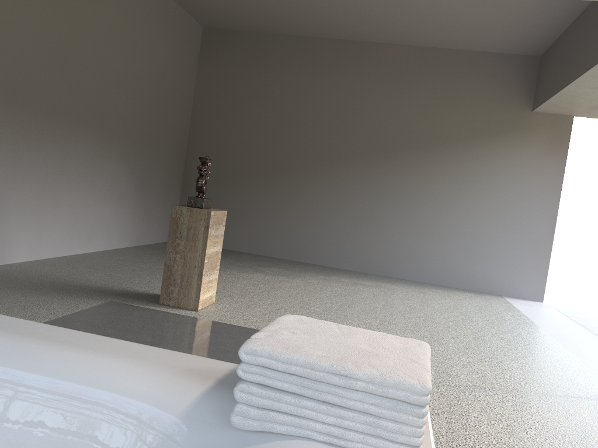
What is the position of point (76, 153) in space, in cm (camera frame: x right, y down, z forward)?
(-208, -61, 484)

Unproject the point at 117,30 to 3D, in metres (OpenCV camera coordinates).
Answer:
(-1.82, -1.89, 5.19)

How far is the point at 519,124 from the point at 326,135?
2412mm

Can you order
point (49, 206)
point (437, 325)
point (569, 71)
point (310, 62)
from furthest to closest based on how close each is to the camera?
point (310, 62) → point (569, 71) → point (49, 206) → point (437, 325)

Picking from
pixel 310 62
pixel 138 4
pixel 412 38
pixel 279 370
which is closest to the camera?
pixel 279 370

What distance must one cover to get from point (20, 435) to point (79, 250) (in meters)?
4.45

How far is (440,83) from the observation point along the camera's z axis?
6.60 m

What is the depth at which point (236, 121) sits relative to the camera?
7116 millimetres

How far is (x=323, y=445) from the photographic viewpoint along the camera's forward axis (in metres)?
0.81

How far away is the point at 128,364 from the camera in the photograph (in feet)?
3.42

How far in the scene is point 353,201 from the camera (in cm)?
683

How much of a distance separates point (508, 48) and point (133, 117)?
449 centimetres

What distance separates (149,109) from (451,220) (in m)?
3.96

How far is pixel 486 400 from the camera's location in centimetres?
260

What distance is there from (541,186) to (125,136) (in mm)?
4960

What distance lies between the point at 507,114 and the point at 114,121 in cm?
466

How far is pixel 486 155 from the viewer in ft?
21.4

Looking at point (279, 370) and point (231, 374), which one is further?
point (231, 374)

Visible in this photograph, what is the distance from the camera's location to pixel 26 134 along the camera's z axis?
418 cm

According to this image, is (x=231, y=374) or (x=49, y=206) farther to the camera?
(x=49, y=206)

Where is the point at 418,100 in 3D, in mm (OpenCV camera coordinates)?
(1535, -1521, 6654)

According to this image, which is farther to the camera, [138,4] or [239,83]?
[239,83]

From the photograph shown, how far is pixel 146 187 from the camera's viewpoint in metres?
6.29
